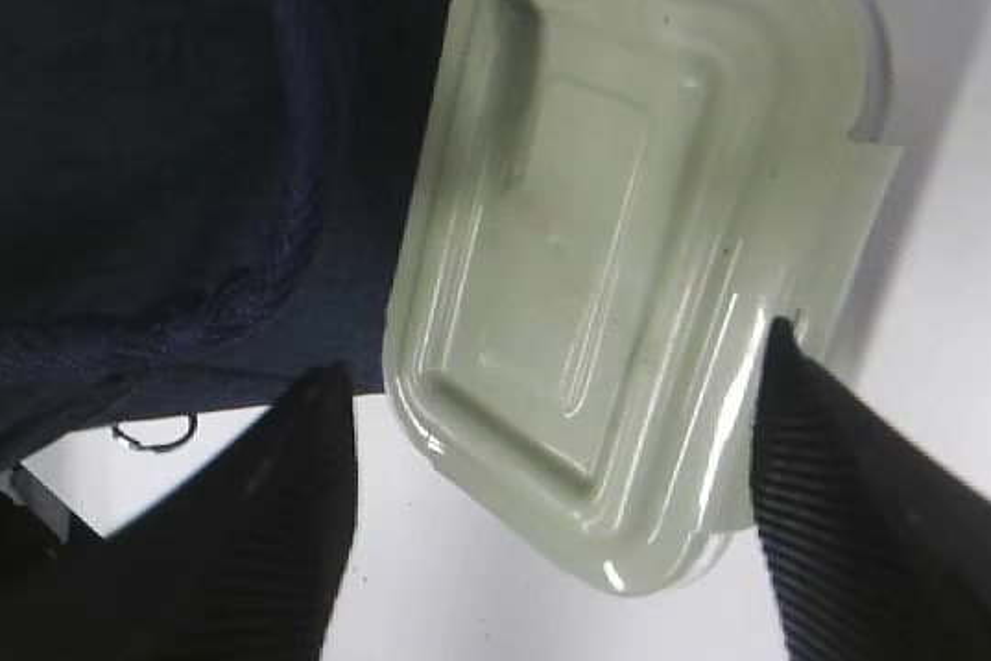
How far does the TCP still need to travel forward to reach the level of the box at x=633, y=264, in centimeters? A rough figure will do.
7cm

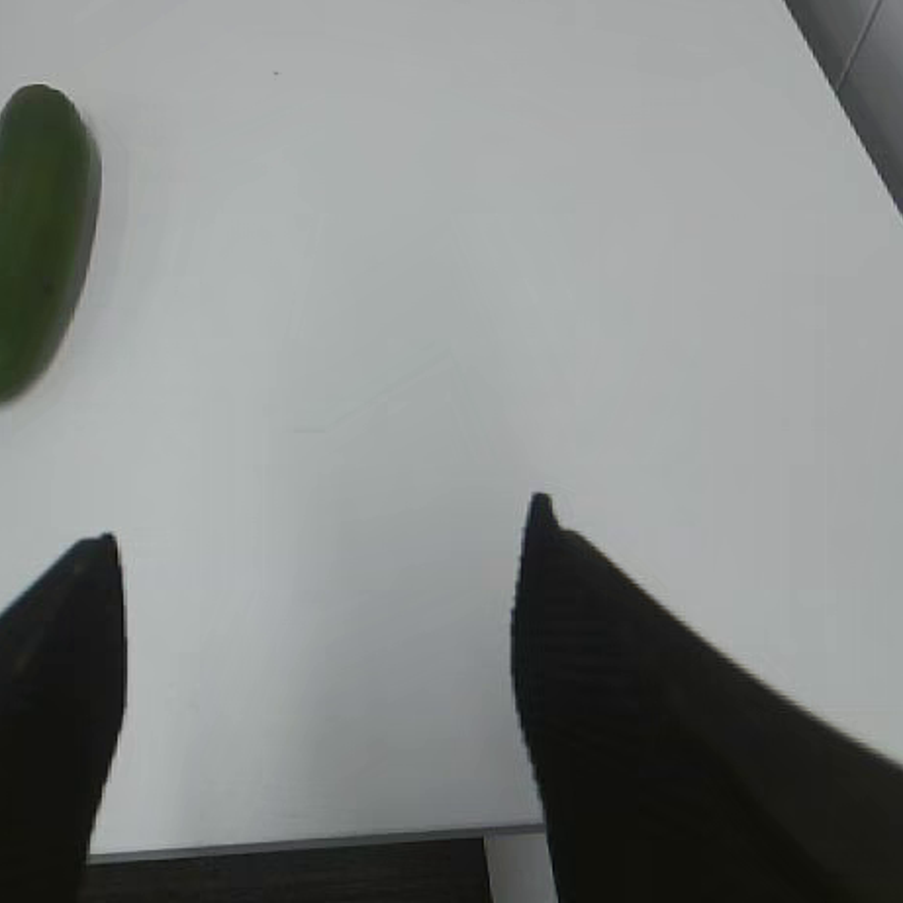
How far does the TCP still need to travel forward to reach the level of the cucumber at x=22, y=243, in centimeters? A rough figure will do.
30cm

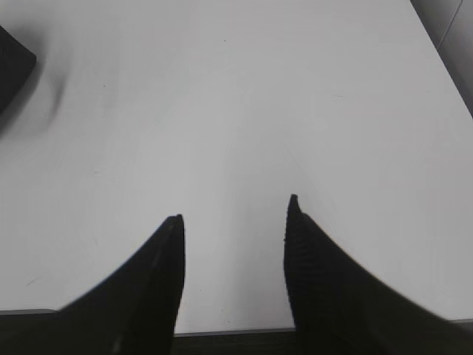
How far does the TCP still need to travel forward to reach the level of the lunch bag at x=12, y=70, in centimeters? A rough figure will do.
36cm

